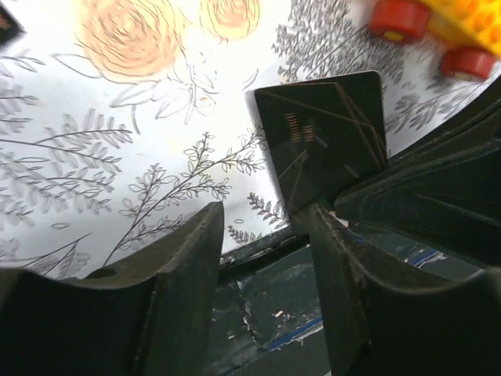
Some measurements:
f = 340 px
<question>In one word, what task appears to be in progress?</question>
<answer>Grasping</answer>
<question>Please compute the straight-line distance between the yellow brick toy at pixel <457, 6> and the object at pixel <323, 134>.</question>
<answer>approximately 88 mm</answer>
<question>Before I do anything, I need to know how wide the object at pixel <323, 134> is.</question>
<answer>approximately 57 mm</answer>
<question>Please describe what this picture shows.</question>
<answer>The picture shows dark gripper fingers close to a flat black square object on a white surface with a botanical print, with part of a yellow and red item in the upper right corner.</answer>
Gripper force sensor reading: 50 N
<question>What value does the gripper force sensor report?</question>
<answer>The gripper force sensor reports 50 N.</answer>
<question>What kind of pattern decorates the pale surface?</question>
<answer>The pale surface is decorated with a botanical pattern of leafy sprigs and rounded flower shapes.</answer>
